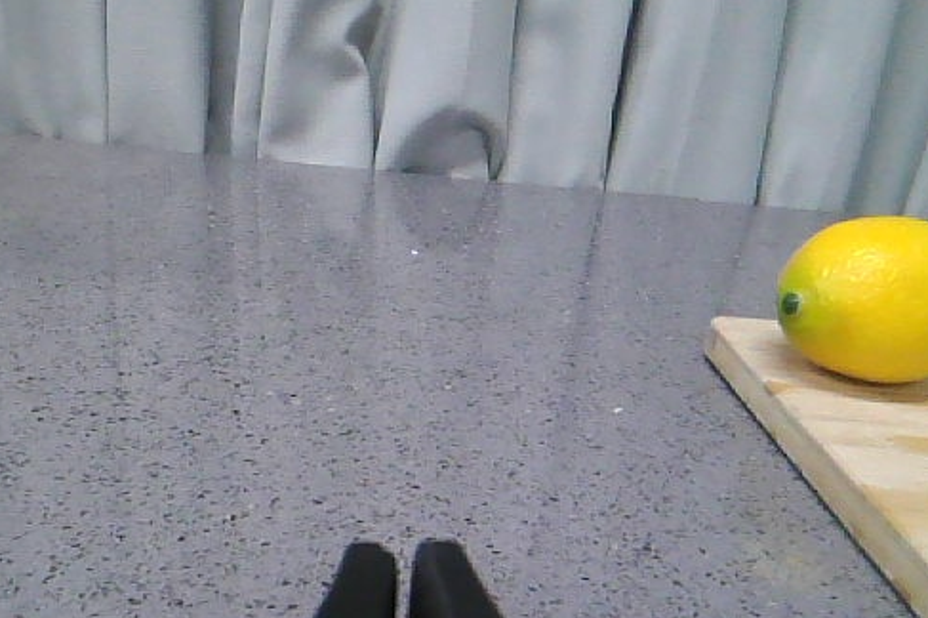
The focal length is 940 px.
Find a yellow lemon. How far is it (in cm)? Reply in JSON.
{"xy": [887, 300], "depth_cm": 34.7}
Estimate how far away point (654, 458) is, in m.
0.336
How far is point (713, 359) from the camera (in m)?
0.419
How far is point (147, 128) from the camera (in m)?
0.713
